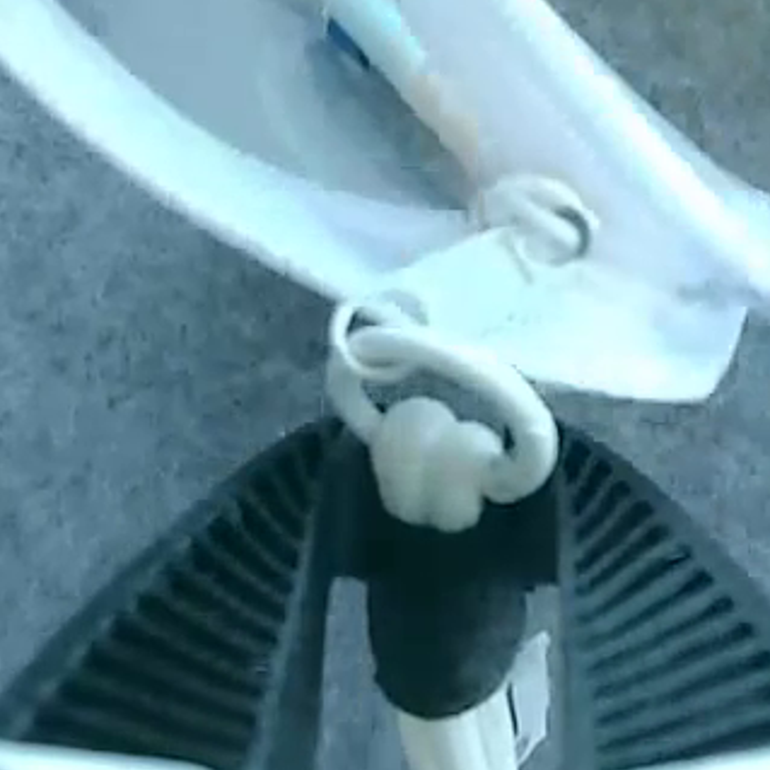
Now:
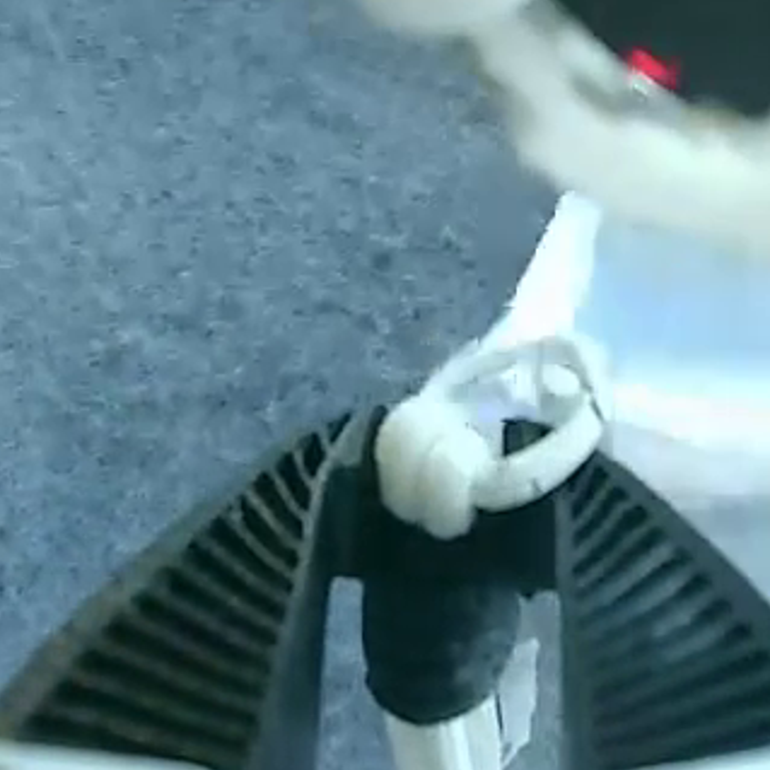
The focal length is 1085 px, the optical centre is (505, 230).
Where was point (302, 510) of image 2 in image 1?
on the gripper
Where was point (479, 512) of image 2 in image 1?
moved
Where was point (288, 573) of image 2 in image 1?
on the gripper
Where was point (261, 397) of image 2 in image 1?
hidden
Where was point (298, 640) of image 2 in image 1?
on the gripper
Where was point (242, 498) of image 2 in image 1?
on the gripper
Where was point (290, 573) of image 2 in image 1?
on the gripper
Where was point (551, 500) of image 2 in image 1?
on the gripper
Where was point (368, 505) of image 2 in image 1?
on the gripper
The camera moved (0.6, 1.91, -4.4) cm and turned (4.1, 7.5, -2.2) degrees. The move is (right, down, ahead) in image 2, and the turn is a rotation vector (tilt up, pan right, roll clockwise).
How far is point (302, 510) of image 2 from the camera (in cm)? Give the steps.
Match in image 1: it moves with the camera, so can't triangulate
Estimated depth ≈ 10.6 cm
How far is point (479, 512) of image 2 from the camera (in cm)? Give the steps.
Match in image 1: it moved, so can't triangulate
Estimated depth ≈ 11.2 cm
